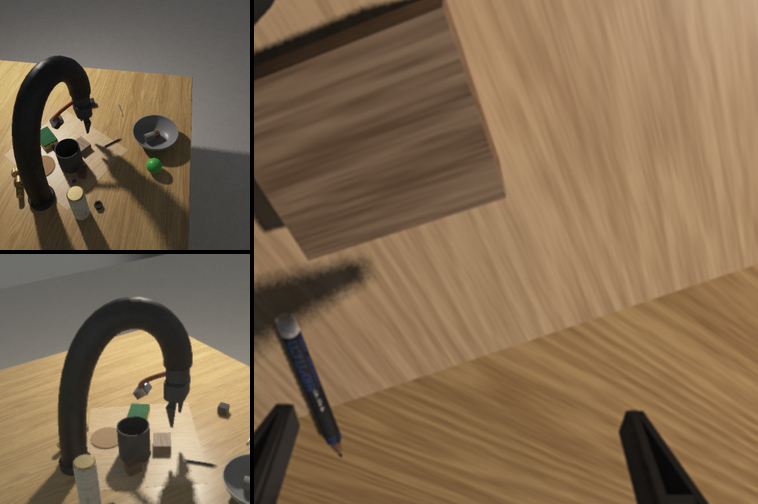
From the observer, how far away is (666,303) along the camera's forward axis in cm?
20.3

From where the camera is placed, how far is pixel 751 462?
27.0cm

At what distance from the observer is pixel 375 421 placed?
22.9cm

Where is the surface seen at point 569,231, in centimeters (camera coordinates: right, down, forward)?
(2.2, -0.7, 18.0)

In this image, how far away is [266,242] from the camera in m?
0.17

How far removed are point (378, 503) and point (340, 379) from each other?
0.10 meters

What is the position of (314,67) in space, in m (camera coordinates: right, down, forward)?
(-0.045, -0.043, 0.117)

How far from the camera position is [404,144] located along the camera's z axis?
0.425 ft

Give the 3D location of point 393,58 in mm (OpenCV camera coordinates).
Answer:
(-26, -45, 118)

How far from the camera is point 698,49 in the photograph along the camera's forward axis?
15.0 cm

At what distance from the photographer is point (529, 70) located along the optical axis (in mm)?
148

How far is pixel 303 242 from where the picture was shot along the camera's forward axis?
143 mm

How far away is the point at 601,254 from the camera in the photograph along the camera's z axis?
0.19 meters
